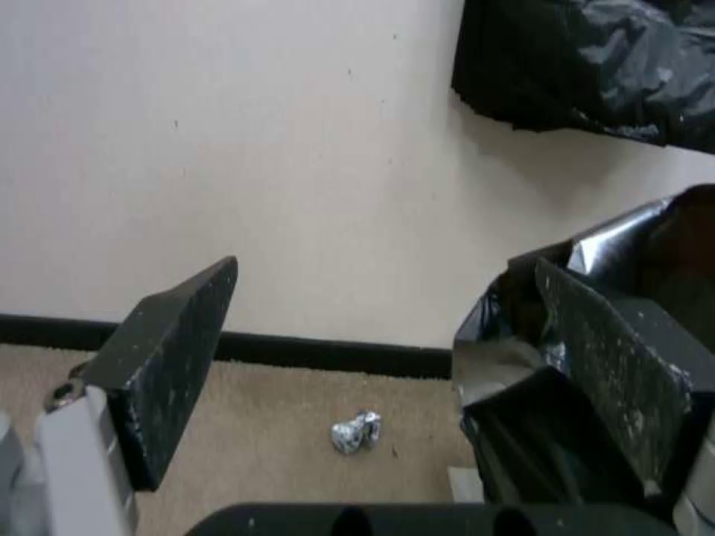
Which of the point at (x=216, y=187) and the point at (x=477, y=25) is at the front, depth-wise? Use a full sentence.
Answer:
Checking the point at (x=216, y=187) against the point at (x=477, y=25), the one with less depth is the point at (x=477, y=25).
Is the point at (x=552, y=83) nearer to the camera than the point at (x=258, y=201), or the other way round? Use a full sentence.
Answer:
Measured from the camera, the closer of the point at (x=258, y=201) and the point at (x=552, y=83) is the point at (x=552, y=83).
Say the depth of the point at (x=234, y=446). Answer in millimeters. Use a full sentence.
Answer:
The z-distance from the camera to the point at (x=234, y=446) is 606mm.
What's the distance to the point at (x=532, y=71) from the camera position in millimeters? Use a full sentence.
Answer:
The z-distance from the camera to the point at (x=532, y=71) is 477mm.
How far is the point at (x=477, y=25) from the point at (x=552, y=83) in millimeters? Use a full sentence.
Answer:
The real-world distance between the point at (x=477, y=25) and the point at (x=552, y=83) is approximately 115mm.
